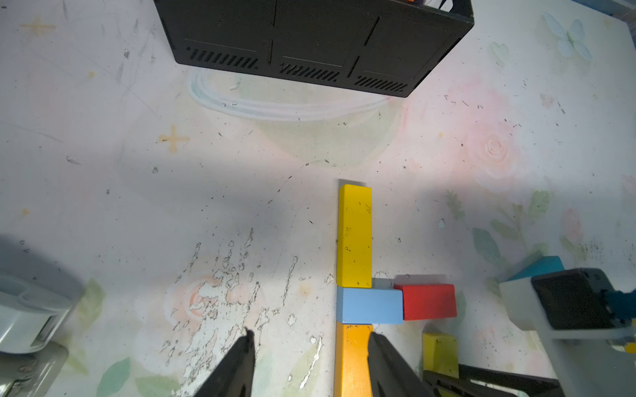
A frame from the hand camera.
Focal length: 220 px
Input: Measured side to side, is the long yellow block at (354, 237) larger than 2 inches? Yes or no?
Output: No
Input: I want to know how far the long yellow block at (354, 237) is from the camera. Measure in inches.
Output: 8.2 inches
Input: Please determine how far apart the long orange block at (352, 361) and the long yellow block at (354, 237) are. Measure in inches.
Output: 3.9 inches
